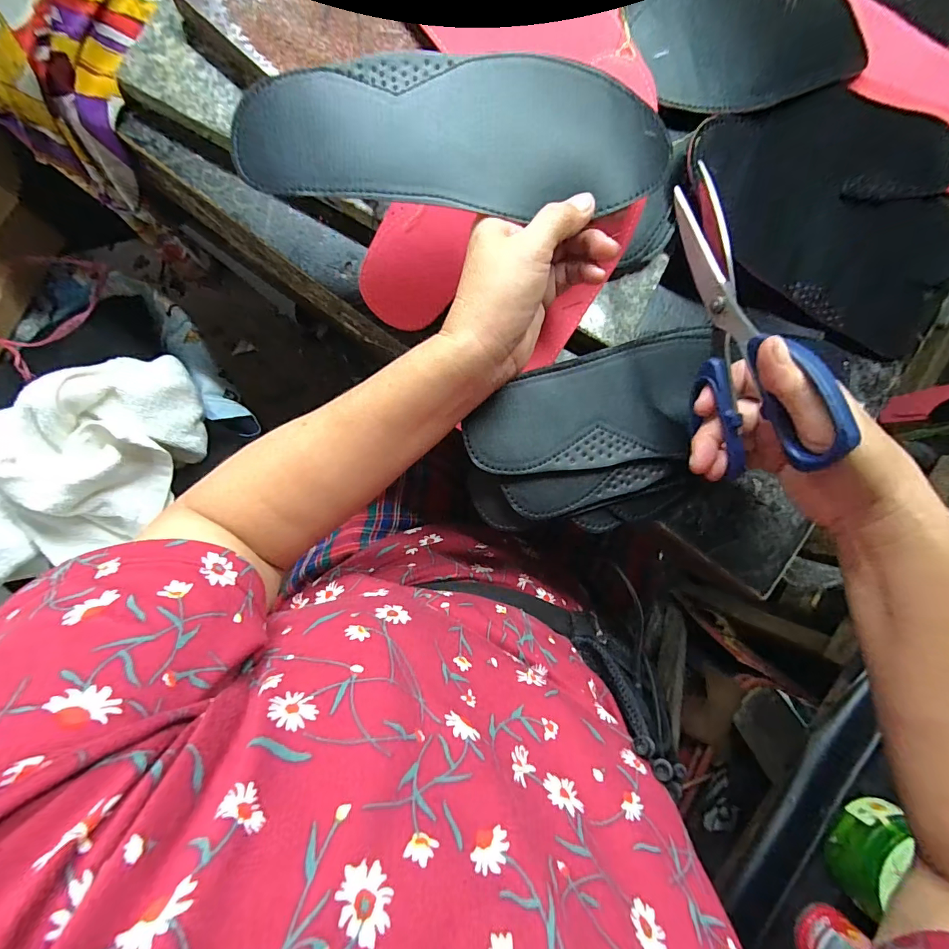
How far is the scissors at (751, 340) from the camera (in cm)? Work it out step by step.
Edges: (702, 164), (799, 471)
True size across the line of sight: about 19.5 cm
Size in pixels = sqrt((799 - 702)^2 + (471 - 164)^2) = 322 px
Focal length: about 420 px
Depth = focal length * true size / size in pixels = 420 * 19.5 / 322 = 25.4 cm
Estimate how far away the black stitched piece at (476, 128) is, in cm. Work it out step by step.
Edges: (231, 136), (669, 138)
True size across the line of sight: about 25.0 cm
Size in pixels = sqrt((669 - 231)^2 + (138 - 136)^2) = 438 px
Depth = focal length * true size / size in pixels = 420 * 25.0 / 438 = 24.0 cm
